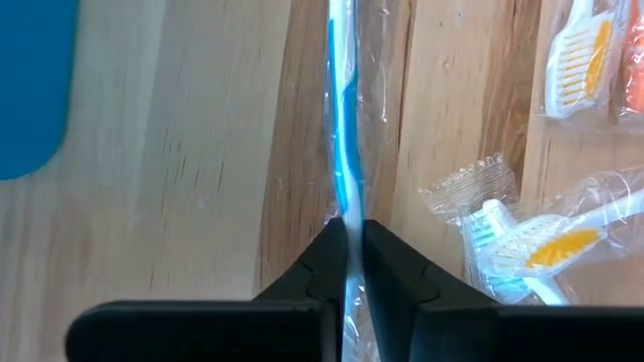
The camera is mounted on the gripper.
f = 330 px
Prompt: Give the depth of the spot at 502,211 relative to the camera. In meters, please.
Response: 0.107 meters

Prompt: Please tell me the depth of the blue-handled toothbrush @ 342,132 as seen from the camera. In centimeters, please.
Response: 10.6 centimeters

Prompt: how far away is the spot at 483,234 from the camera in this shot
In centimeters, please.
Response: 10.7 centimeters

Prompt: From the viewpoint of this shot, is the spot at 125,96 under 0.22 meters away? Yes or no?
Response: yes

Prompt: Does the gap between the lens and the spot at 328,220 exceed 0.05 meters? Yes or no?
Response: yes

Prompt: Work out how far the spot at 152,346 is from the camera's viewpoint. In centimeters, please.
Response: 3.6 centimeters

